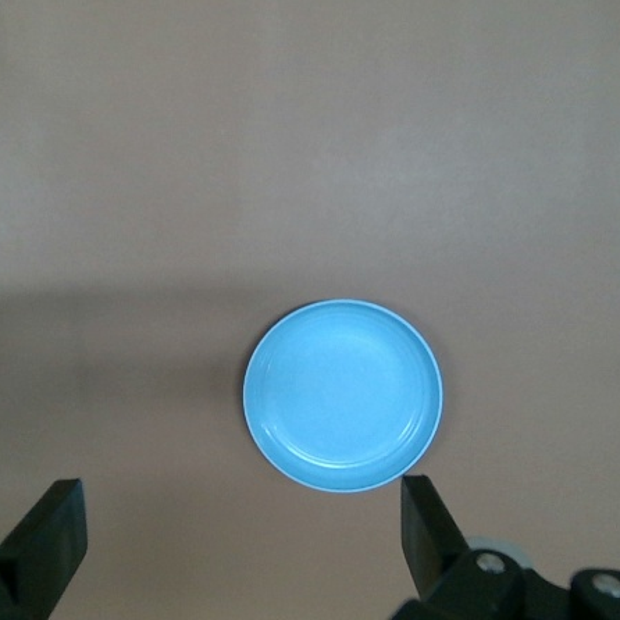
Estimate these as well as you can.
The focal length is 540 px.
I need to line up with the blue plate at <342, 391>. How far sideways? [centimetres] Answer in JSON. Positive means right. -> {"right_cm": 7.9}
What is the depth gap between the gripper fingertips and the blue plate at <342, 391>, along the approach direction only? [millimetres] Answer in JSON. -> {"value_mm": 378}
